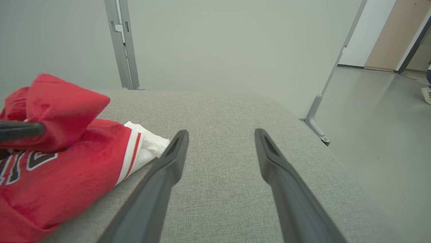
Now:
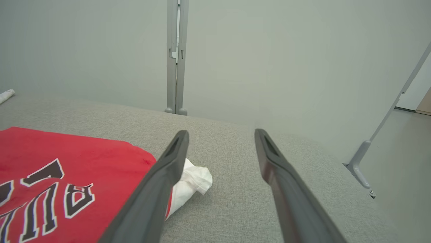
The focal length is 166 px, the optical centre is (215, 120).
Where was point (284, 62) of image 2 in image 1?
[235, 25]
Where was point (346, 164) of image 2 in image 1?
[303, 119]
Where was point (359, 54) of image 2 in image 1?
[303, 11]
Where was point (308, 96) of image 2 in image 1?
[262, 59]
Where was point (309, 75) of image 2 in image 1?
[260, 37]
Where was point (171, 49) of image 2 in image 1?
[114, 22]
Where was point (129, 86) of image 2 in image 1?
[74, 70]
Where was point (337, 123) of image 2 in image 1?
[291, 81]
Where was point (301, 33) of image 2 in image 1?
out of view
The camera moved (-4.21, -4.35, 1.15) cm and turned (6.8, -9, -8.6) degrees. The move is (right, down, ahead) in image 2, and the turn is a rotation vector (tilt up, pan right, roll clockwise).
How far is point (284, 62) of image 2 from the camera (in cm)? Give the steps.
In image 1: (235, 25)
Lens distortion: small
Corrected for the turn = (235, 25) rotated by (-6.8, 9, 8.6) degrees = (273, 52)
Shift in x = 273 - 284 = -11 px
Pixels from centre = 273 - 215 = 58 px
Depth = (focal length * move right - pixels from centre * move ahead) / shift = (166 * (-4.21) - 58 * 1.15) / (-11) = (-698.86 - 66.7) / (-11) = -765.56 / (-11) = 69.6 cm
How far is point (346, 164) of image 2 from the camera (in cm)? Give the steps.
In image 1: (303, 119)
Lens distortion: small
Corrected for the turn = (303, 119) rotated by (-6.8, 9, 8.6) degrees = (338, 157)
Shift in x = 338 - 346 = -8 px, too small to triangulate
Depth: about 90.5 cm
